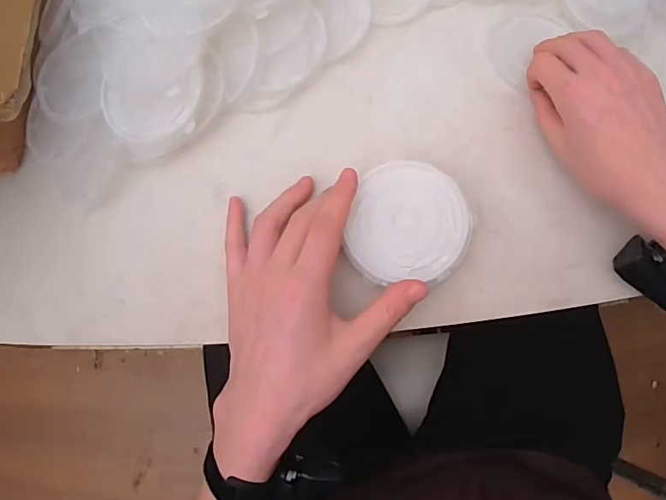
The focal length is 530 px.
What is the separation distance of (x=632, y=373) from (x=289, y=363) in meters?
1.029

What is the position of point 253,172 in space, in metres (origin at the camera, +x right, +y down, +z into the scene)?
(-0.063, -0.059, 0.410)

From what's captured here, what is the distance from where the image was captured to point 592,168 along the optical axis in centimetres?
33.5

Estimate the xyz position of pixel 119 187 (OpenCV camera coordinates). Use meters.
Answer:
(-0.176, -0.046, 0.405)

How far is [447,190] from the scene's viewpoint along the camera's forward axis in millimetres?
361

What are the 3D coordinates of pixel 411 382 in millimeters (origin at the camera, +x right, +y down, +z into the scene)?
(94, 167, 646)

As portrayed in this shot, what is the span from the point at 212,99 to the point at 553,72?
261 millimetres

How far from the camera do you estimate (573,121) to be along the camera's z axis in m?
0.330

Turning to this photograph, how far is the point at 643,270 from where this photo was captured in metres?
0.343

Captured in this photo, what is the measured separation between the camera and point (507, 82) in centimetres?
40.8

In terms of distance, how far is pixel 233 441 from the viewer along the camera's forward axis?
339 mm

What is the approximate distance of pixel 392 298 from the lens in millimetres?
342

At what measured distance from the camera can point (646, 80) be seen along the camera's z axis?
317mm

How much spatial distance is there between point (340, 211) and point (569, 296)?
0.606 ft

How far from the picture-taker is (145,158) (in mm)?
396
